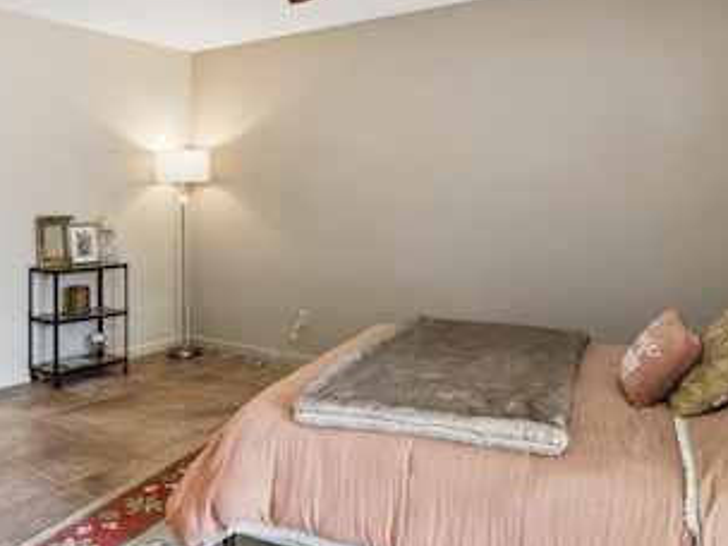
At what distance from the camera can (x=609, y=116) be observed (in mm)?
4077

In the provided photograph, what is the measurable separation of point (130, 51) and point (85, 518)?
3.59 m

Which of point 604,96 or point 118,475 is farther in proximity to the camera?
point 604,96

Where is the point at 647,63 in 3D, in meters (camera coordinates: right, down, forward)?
(1.52, -1.18, 3.95)

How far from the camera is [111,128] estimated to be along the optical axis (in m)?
4.85

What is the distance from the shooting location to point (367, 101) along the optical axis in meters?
4.76

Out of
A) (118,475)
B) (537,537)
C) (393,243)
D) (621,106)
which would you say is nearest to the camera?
(537,537)

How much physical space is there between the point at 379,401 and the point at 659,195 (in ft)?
8.11

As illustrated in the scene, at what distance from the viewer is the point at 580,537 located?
1.95 metres

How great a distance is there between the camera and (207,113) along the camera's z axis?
5.48 metres

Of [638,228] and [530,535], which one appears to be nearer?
[530,535]

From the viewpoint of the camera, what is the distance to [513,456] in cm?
207

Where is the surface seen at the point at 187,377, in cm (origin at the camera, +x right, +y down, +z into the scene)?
(-128, 73, 480)

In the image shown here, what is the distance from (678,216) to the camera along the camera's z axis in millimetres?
3988

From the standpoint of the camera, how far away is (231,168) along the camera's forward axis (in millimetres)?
5385

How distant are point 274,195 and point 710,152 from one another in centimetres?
281

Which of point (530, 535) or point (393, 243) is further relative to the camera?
point (393, 243)

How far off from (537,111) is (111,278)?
3246 millimetres

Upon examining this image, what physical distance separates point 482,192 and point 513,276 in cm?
55

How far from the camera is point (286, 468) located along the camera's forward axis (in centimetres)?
223

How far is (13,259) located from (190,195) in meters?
1.72

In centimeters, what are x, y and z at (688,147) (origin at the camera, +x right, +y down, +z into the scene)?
(168, -70, 392)

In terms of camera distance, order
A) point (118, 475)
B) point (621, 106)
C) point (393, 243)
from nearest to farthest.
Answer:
point (118, 475)
point (621, 106)
point (393, 243)
